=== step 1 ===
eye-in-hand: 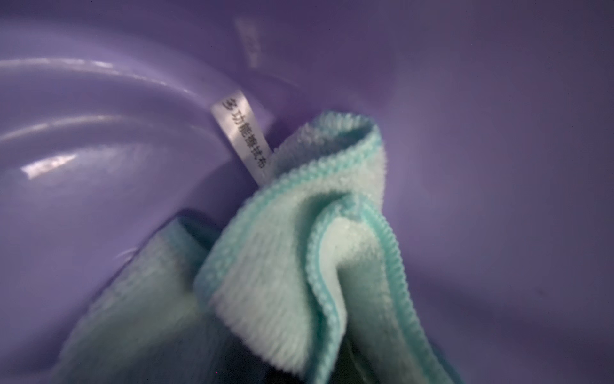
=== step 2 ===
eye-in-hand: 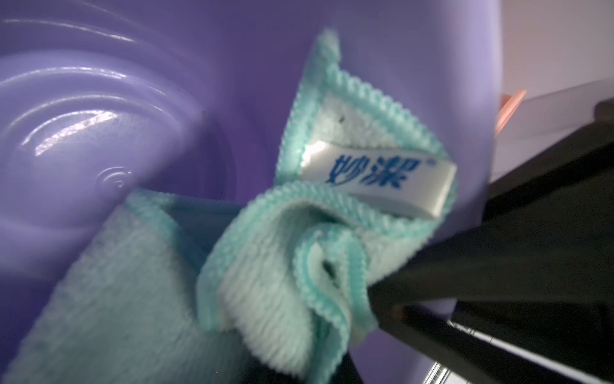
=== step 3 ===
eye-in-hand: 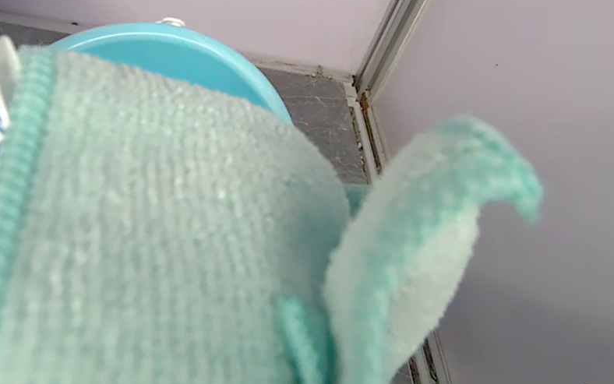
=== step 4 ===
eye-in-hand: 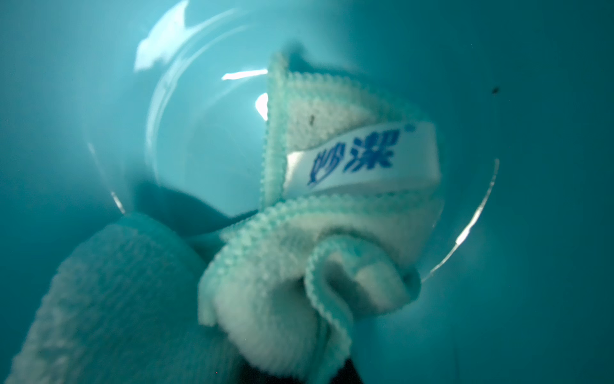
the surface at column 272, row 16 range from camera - 6.7 cm
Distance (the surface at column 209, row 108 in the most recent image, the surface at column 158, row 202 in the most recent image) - 4.4 cm
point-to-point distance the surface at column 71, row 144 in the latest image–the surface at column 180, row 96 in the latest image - 4.1 cm
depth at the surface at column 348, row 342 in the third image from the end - 7.0 cm
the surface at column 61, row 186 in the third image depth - 7.1 cm
